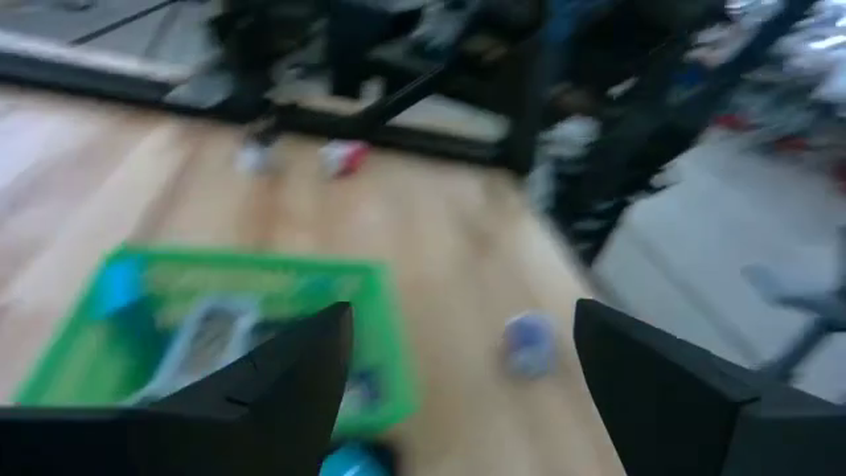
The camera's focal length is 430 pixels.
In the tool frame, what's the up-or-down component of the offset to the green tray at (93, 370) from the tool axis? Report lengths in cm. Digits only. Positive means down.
6.8

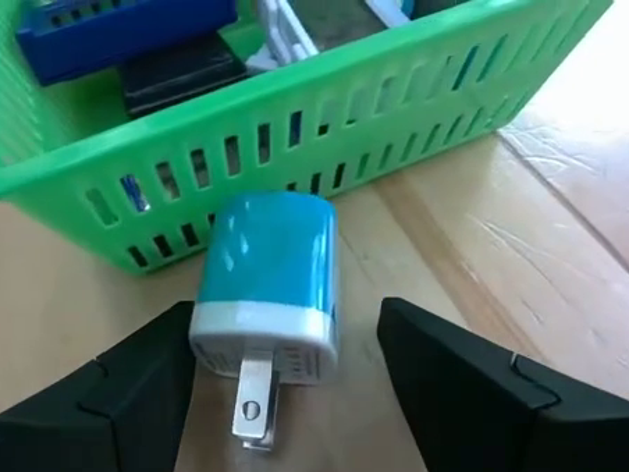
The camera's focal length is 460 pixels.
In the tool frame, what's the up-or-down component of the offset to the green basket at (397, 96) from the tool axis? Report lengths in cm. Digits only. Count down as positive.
-5.2

